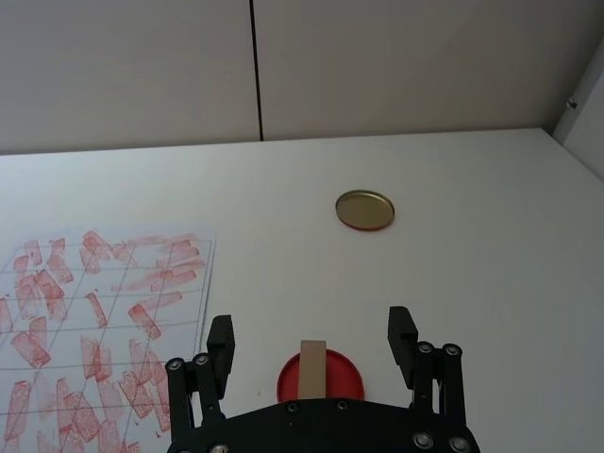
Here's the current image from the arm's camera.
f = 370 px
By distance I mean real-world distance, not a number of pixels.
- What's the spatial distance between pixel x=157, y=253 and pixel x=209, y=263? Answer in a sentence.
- The distance is about 5.7 centimetres.
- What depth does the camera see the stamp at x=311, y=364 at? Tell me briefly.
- 25.1 centimetres or so.
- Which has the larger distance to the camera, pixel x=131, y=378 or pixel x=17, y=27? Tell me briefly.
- pixel x=17, y=27
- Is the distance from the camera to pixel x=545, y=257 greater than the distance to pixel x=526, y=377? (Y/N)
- Y
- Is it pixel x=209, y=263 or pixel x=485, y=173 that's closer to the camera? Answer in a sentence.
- That would be pixel x=209, y=263.
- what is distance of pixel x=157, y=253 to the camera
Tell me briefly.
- Around 37.3 centimetres.
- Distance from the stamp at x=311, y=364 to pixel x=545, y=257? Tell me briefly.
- ~27.6 centimetres
